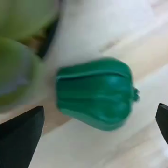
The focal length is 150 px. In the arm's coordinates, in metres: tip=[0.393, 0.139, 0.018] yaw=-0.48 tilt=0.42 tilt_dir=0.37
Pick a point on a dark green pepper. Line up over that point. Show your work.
Dark green pepper: pixel (95, 93)
Where the gripper would land: (99, 112)
Error right in the image ≈ -0.008 m
Error up in the image ≈ 0.015 m
Image right, in the arm's axes = (cos(yaw), sin(yaw)) = (cos(-0.48), sin(-0.48)) = (0.887, -0.462)
Image up, in the arm's axes = (-sin(yaw), cos(yaw)) = (0.462, 0.887)
Move = error right * image right + error up * image up = -0.008 * (0.887, -0.462) + 0.015 * (0.462, 0.887) = (0.000, 0.017) m
New position = tip + move = (0.393, 0.139) + (0.000, 0.017) = (0.393, 0.156) m
Length of the move = sqrt(0.000^2 + 0.017^2) = 0.017 m
Lined up before the move (within 0.02 m)? 0.017 < 0.02, so yes
